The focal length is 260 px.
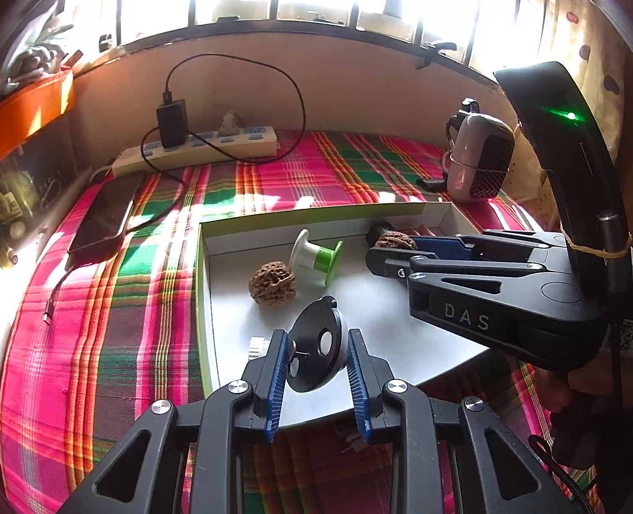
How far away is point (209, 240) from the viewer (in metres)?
0.188

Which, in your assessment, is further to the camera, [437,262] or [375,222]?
[375,222]

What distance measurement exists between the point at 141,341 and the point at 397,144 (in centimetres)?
50.9

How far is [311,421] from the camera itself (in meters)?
0.095

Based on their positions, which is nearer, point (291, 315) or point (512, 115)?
point (291, 315)

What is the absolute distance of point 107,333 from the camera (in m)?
0.140

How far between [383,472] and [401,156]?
446 mm

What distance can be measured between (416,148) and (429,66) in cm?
18.9

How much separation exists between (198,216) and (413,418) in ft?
0.800

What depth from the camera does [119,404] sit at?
10.7 centimetres

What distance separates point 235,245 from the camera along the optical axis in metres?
0.199

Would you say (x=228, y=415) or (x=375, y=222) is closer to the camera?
(x=228, y=415)

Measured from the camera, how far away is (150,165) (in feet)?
0.945

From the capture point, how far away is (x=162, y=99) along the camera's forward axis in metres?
0.327

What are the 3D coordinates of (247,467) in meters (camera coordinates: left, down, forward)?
(0.037, 0.112, 0.100)

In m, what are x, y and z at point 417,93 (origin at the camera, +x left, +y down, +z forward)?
(-0.205, -0.340, 0.423)

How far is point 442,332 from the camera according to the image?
17.2 centimetres

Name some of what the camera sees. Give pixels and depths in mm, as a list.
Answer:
- box [362,301]: 186 mm
